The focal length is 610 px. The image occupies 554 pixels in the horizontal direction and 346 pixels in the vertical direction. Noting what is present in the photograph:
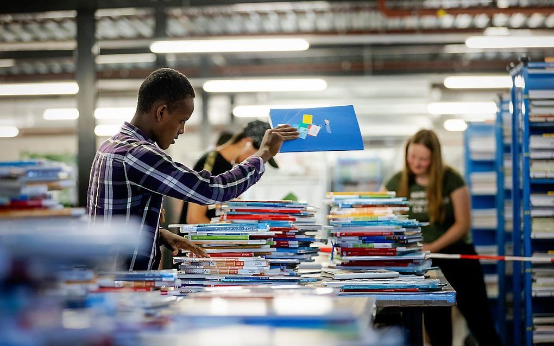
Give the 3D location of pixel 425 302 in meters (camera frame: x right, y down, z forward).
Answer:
(0.60, 0.53, 2.49)

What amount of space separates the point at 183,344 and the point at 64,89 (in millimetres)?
8676

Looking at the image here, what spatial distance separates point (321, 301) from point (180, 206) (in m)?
5.94

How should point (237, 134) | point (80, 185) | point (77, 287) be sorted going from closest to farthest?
point (77, 287) < point (237, 134) < point (80, 185)

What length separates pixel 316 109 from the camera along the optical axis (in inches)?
116

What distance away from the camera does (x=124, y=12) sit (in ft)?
29.5

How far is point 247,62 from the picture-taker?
1474 centimetres

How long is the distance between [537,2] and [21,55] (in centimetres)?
825

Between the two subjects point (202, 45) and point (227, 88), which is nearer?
point (202, 45)

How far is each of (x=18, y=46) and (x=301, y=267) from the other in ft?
24.1

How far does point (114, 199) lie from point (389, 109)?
486 inches

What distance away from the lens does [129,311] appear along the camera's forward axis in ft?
4.79

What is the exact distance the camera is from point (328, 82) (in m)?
13.7

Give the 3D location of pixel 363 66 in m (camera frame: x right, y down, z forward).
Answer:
(1.95, -2.38, 13.72)

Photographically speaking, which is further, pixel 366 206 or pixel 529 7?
pixel 529 7

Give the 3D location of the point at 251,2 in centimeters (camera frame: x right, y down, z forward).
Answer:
(-28, -184, 659)

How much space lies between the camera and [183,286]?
2.69 metres

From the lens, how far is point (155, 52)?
676 centimetres

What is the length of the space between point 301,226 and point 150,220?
2.83 feet

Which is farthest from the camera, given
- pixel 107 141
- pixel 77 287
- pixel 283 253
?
pixel 283 253

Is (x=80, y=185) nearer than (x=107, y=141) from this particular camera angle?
No

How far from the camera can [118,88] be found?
15203mm

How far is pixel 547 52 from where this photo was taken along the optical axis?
40.9 feet
